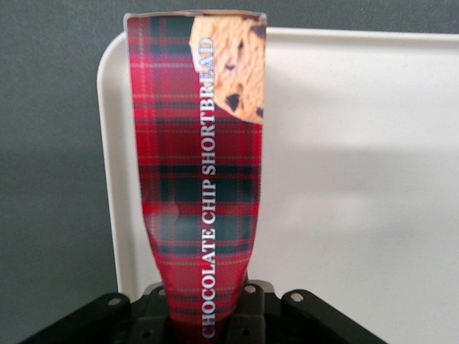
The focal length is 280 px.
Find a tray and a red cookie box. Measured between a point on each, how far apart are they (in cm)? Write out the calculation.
Tray: at (358, 179), depth ≈ 18.7 cm
Red cookie box: at (197, 179), depth ≈ 9.3 cm
Difference across the image ≈ 9.7 cm
Depth difference = 18.7 - 9.3 = 9.4 cm
Total distance = √(difference across the image² + depth difference²) = √(9.7² + 9.4²) = 13.5 cm
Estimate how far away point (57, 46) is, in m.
0.163
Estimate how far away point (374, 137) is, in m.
0.180
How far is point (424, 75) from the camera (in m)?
0.170
